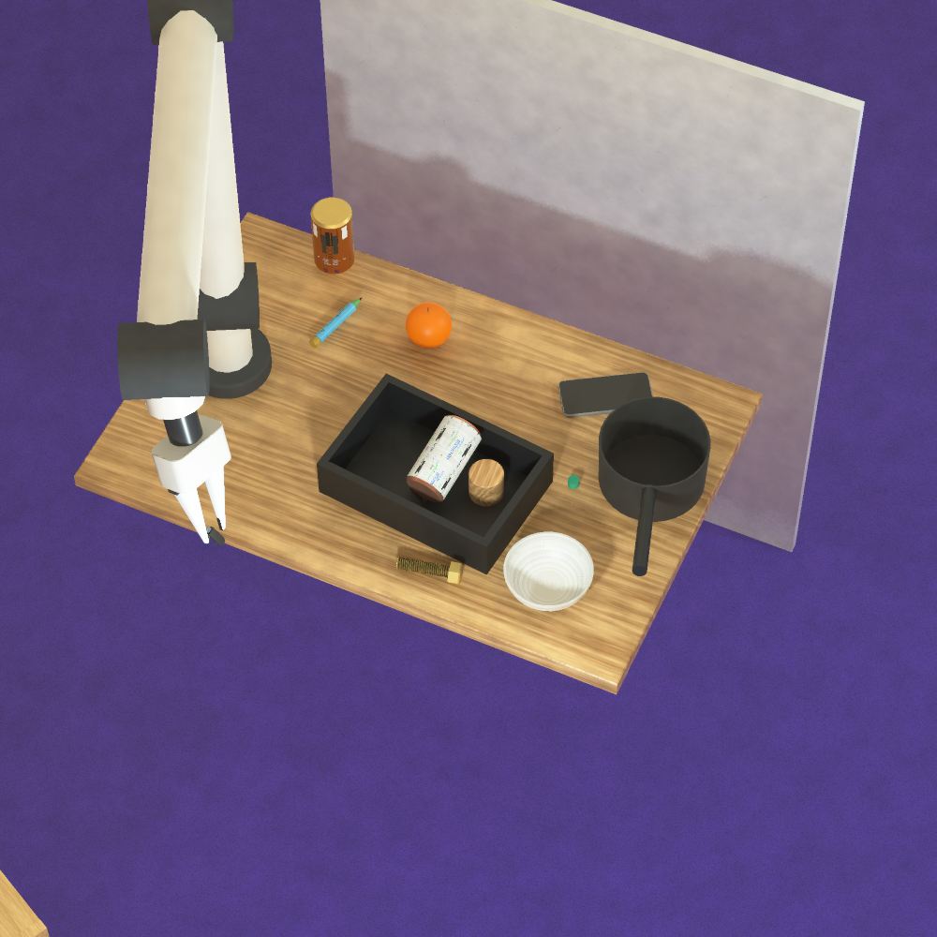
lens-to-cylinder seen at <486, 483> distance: 4.34 m.
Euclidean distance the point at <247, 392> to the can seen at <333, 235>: 0.29 m.
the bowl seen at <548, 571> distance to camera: 4.31 m.
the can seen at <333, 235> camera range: 4.57 m.
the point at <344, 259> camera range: 4.62 m.
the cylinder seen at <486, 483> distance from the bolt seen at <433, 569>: 0.16 m.
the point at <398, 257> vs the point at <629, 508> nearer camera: The point at <629, 508>.
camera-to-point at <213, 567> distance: 5.37 m.
